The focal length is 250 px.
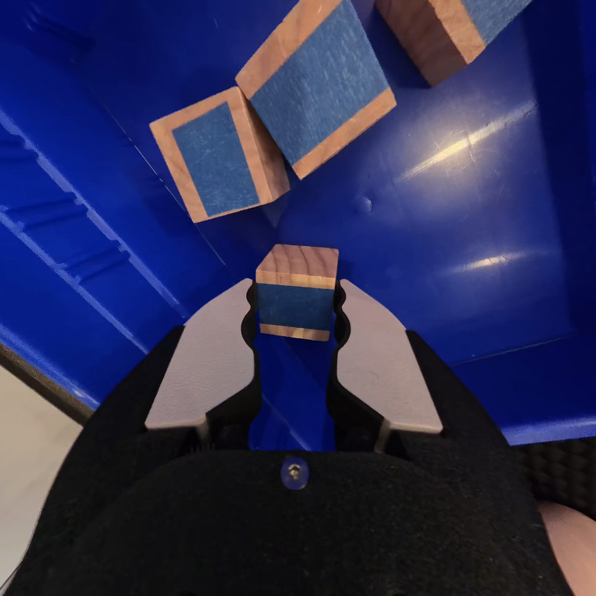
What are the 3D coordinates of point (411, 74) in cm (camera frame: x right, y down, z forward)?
(4.7, -9.2, 10.2)

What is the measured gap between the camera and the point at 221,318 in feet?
0.317

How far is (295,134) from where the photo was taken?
3.43 inches

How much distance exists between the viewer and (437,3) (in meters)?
0.069

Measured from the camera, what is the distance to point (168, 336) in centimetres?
8.7

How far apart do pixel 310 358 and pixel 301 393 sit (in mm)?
26

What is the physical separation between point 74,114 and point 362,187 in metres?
0.137

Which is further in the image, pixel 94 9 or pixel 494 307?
pixel 494 307

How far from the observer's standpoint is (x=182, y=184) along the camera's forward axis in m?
0.103

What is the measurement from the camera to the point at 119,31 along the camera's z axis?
4.37 inches

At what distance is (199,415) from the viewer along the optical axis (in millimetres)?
63

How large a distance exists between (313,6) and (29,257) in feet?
0.390

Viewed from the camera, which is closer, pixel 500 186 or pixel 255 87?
pixel 255 87

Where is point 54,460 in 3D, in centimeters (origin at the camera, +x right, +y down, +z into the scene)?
(-166.3, 111.1, 171.0)

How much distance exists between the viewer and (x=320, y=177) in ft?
0.420

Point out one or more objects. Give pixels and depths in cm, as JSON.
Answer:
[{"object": "blue plastic bin", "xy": [483, 225], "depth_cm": 12.6}, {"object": "small blue-striped wooden cube", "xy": [295, 300], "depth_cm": 12.5}]

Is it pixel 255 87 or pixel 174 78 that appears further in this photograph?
pixel 174 78

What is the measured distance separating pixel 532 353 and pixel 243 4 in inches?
9.15
